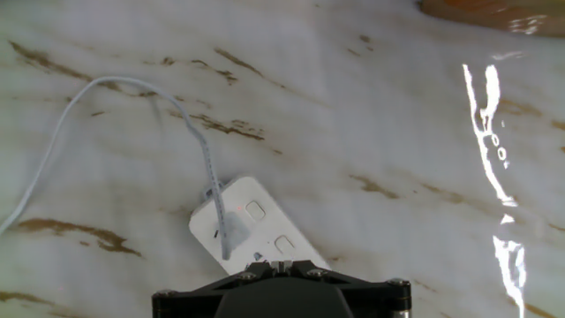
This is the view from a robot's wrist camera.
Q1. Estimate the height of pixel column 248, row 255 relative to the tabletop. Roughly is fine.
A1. Its height is 28 mm.

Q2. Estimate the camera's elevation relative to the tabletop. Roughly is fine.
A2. It's 383 mm up.

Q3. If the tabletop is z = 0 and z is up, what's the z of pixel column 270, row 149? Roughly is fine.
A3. It's 0 mm up.

